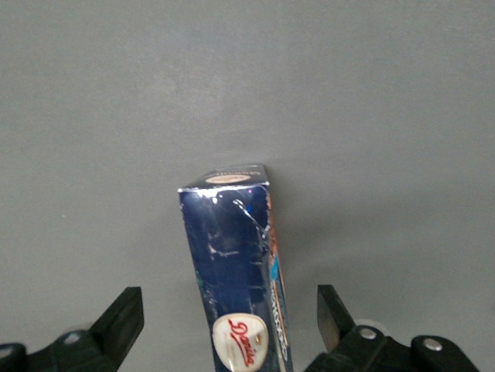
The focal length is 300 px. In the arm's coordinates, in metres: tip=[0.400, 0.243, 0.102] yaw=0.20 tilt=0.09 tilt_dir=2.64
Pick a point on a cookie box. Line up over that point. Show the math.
Cookie box: pixel (237, 271)
Spot straight below the gripper: (227, 286)
Offset right in the picture ≈ 0.008 m
Offset up in the picture ≈ 0.018 m
Picture right, in the arm's axes = (cos(yaw), sin(yaw)) = (cos(0.20), sin(0.20)) = (0.980, 0.199)
Picture up, in the arm's axes = (-sin(yaw), cos(yaw)) = (-0.199, 0.980)
Move = offset right * picture right + offset up * picture up = 0.008 * (0.980, 0.199) + 0.018 * (-0.199, 0.980) = (0.004, 0.019) m
New position = tip + move = (0.400, 0.243) + (0.004, 0.019) = (0.404, 0.262) m
Length of the move = sqrt(0.004^2 + 0.019^2) = 0.019 m
Lined up before the move (within 0.02 m)? 0.019 < 0.02, so yes
